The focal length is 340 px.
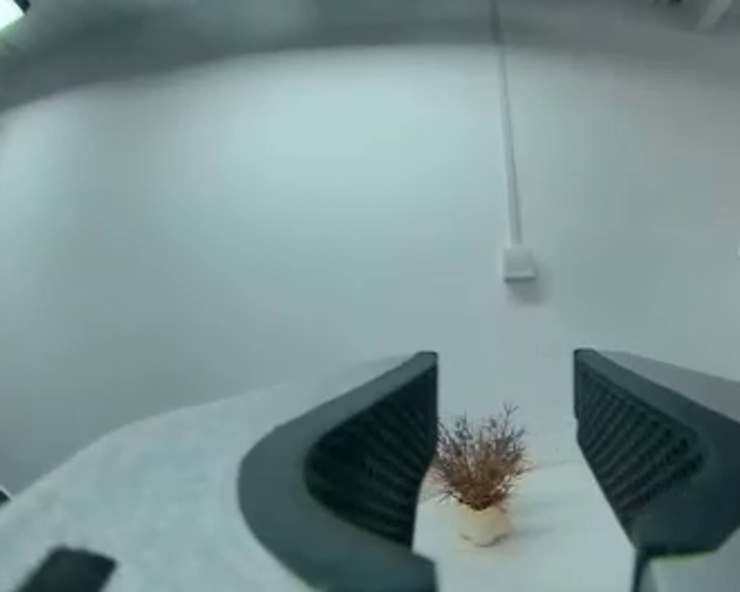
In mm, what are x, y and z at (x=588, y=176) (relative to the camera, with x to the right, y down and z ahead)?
(680, -360, 868)

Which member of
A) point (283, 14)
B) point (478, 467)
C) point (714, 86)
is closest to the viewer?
point (478, 467)

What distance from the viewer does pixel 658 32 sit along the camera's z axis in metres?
0.776

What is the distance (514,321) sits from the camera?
3.023 ft

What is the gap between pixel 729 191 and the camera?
0.703 meters

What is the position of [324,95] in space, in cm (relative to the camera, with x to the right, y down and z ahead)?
(-21.3, -70.5, 114.3)

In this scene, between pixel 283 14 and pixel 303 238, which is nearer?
pixel 303 238

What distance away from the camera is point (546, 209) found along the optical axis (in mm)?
905

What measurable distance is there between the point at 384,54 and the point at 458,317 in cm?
99.9

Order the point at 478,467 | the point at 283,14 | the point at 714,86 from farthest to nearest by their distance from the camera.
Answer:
the point at 283,14
the point at 714,86
the point at 478,467

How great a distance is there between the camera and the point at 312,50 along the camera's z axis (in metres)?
1.183

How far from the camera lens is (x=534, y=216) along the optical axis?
2.999ft

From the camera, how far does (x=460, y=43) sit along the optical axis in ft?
3.341

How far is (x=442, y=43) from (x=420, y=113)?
344 millimetres

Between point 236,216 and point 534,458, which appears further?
point 236,216

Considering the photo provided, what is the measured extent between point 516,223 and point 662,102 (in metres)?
0.804

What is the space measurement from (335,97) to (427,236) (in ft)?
2.068

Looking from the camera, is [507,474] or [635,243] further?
[635,243]

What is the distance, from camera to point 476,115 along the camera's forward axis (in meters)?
0.983

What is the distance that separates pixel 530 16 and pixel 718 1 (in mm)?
913

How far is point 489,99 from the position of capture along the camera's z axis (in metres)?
0.973

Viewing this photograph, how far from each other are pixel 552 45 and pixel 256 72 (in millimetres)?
1218

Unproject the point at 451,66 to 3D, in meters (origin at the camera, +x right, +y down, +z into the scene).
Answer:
(0.246, -0.827, 1.021)
